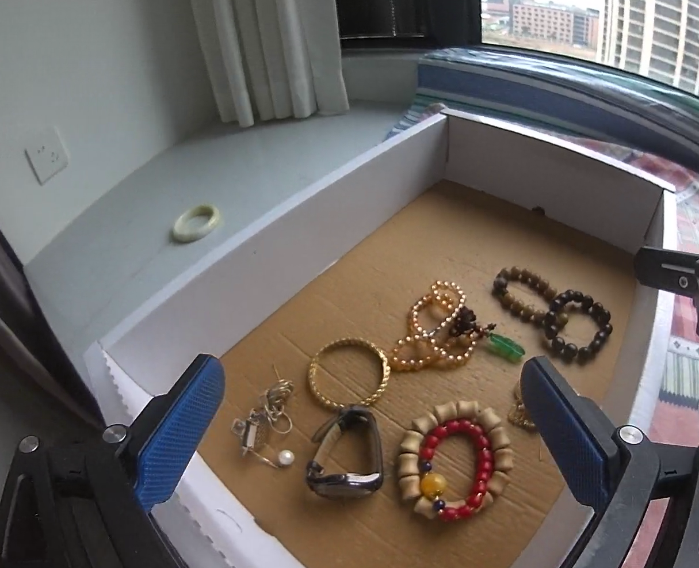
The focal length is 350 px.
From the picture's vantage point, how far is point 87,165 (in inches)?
23.81

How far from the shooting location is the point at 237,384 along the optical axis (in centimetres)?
29.4

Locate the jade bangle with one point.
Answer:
(197, 222)

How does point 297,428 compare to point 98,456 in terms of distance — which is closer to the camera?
point 98,456

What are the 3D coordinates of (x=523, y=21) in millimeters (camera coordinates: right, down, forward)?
(378, -575, 553)

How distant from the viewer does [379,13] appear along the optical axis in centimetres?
69.9

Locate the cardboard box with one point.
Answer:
(270, 215)

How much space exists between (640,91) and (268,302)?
2.375ft

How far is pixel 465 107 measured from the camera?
0.623 m

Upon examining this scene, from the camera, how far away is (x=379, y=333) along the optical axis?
0.312m

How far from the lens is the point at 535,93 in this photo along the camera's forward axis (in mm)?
528

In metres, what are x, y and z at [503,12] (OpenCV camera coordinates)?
(0.336, -0.600, 0.564)

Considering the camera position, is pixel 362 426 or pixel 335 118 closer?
pixel 362 426

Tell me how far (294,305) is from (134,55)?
727 mm

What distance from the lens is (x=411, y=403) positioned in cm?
26.3

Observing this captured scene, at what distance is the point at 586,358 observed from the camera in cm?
25.6

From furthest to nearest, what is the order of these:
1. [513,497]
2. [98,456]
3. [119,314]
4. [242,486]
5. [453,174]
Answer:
[453,174] > [119,314] > [242,486] > [513,497] > [98,456]

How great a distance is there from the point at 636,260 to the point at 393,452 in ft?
0.658

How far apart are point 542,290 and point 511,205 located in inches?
5.81
